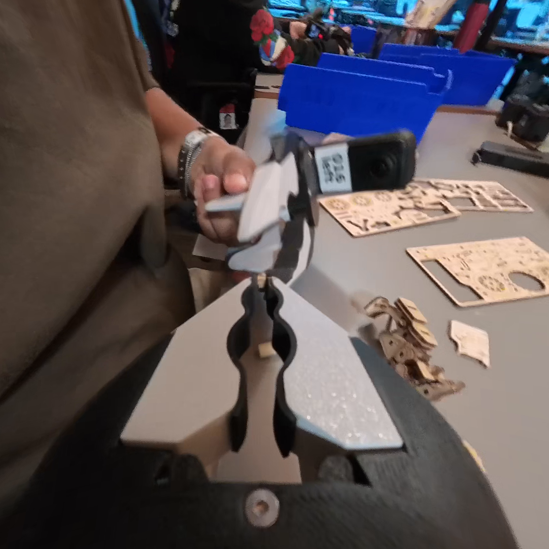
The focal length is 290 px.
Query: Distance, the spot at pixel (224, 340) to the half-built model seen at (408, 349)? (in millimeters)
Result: 152 mm.
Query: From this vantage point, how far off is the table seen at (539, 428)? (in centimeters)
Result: 19.2 cm.
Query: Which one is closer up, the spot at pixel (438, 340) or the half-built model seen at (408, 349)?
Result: The half-built model seen at (408, 349).
